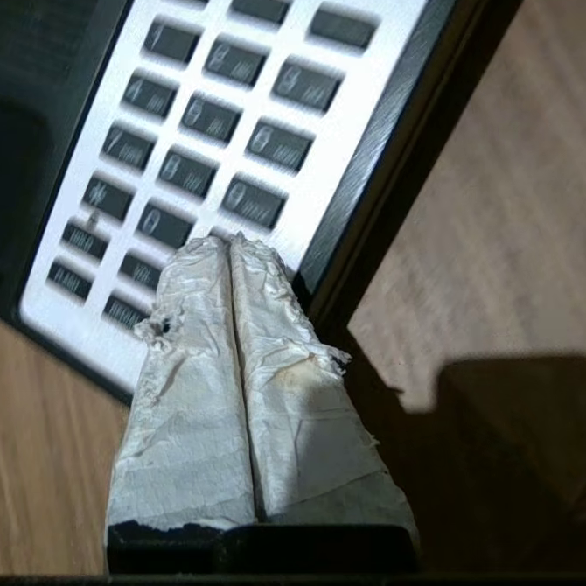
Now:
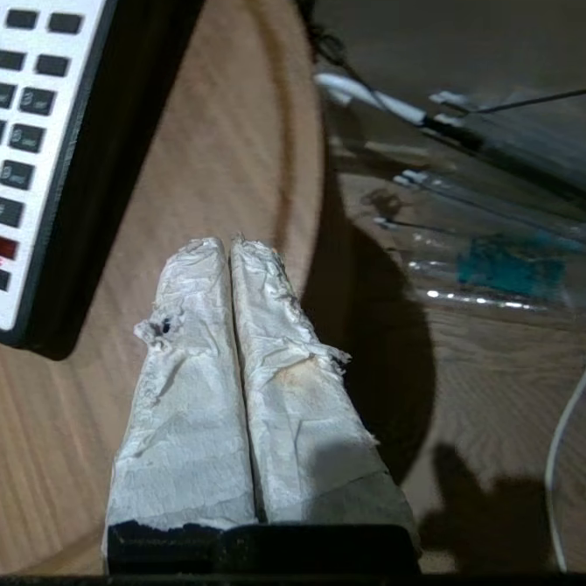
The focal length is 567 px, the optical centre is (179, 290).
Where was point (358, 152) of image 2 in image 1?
hidden
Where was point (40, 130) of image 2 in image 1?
[307, 138]
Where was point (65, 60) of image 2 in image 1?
[368, 22]
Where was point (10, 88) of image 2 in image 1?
[259, 55]
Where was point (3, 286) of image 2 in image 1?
hidden
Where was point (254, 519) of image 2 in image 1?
on the gripper
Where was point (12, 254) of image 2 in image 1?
hidden
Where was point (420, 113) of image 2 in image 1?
out of view
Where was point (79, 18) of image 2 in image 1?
out of view
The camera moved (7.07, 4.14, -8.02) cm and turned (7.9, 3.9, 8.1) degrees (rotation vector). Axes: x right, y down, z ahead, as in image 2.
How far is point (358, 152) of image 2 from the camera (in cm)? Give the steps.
Match in image 1: hidden, so can't triangulate
Estimated depth ≈ 78.0 cm
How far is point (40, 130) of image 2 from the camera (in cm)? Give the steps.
Match in image 1: (307, 138)
Lens distortion: small
Without the rotation = (307, 138) rotated by (-7.9, -3.9, -8.1) degrees = (248, 207)
Shift in x = 248 - 40 = 208 px
Pixels from centre = 248 - 179 = 69 px
Depth = (focal length × move right - pixels from centre × move ahead) / shift = (567 × 7.07 - 69 × (-8.02)) / 208 = (4008.69 - (-553.38)) / 208 = 4562.07 / 208 = 21.9 cm
